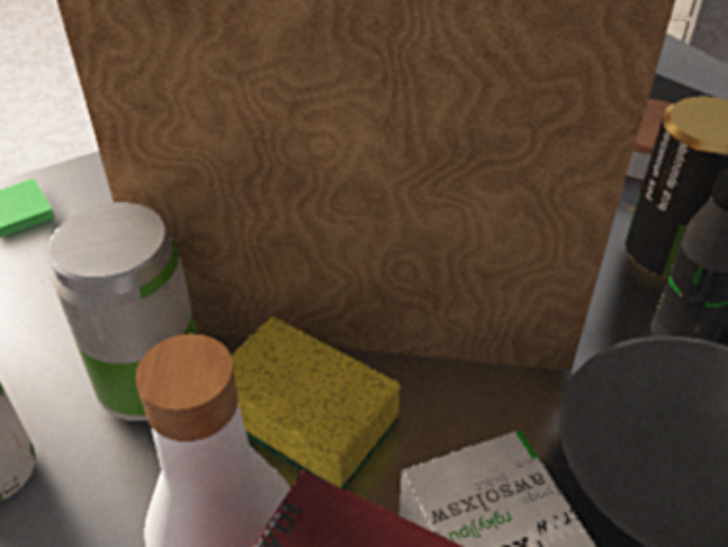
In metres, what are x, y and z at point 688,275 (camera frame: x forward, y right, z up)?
(0.511, 0.205, -0.001)

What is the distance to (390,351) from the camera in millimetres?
552

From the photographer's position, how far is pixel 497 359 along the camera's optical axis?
0.542 m

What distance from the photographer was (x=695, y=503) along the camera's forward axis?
1.527ft

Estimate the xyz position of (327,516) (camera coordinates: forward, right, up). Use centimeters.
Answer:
(23.4, -1.1, -7.2)

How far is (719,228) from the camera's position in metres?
0.483

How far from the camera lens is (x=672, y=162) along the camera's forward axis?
0.543m

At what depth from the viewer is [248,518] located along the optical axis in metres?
0.281

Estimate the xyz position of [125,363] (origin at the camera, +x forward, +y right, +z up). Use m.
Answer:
(0.463, -0.141, -0.053)

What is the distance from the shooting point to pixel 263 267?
0.511 meters

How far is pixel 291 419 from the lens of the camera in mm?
464

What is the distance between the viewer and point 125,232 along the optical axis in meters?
0.447
